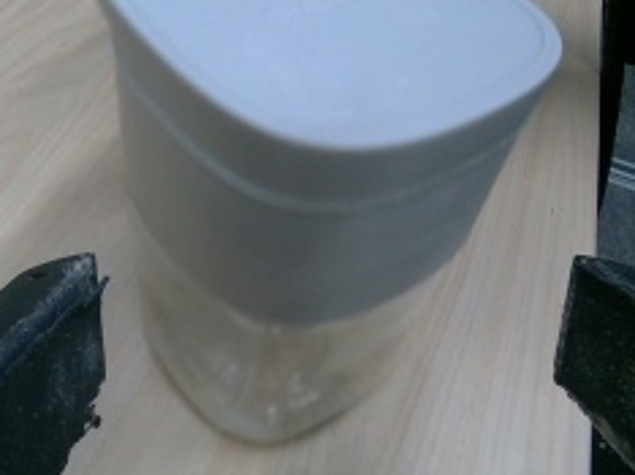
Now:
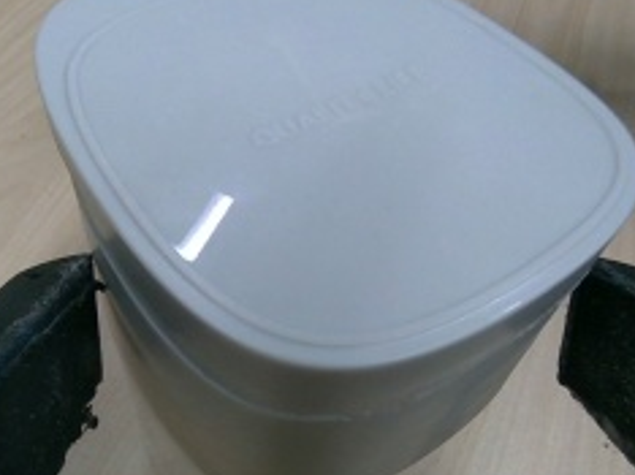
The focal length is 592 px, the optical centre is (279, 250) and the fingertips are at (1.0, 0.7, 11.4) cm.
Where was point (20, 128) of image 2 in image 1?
[18, 83]
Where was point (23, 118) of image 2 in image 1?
[20, 74]
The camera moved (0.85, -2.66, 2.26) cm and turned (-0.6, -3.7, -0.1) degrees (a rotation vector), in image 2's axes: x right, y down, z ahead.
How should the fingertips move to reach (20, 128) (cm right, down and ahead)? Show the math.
In image 1: (18, 83)
Lens distortion: small
Corrected for the turn = (18, 83) rotated by (0.6, 3.7, 0.1) degrees = (62, 80)
Shift in y = 80 - 128 = -48 px
Pixels from centre = 80 - 250 = -170 px
Depth = (focal length * move down - pixels from centre * move ahead) / shift = (592 * (-2.66) - (-170) * 2.26) / (-48) = (-1574.72 - (-384.2)) / (-48) = -1190.52 / (-48) = 24.8 cm
Right of the camera: about -11.0 cm
Down from the camera: about -5.1 cm
From the fingertips = (right, down, depth) - fingertips = (-11.0, -5.1, 24.8) - (1.0, 0.7, 11.4) = (-12.0, -5.8, 13.4) cm
Between the fingers? no
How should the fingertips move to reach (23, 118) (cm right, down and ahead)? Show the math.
In image 1: (20, 74)
Lens distortion: small
Corrected for the turn = (20, 74) rotated by (0.6, 3.7, 0.1) degrees = (64, 71)
Shift in y = 71 - 118 = -47 px
Pixels from centre = 71 - 250 = -179 px
Depth = (focal length * move down - pixels from centre * move ahead) / shift = (592 * (-2.66) - (-179) * 2.26) / (-47) = (-1574.72 - (-404.54)) / (-47) = -1170.18 / (-47) = 24.9 cm
Right of the camera = (x - centre x) * depth / focal length = (23 - 279) * 24.9 / 592 = -10.8 cm
Down from the camera = (y - centre y) * depth / focal length = (118 - 250) * 24.9 / 592 = -5.6 cm
From the fingertips = (right, down, depth) - fingertips = (-10.8, -5.6, 24.9) - (1.0, 0.7, 11.4) = (-11.8, -6.3, 13.5) cm
Between the fingers? no
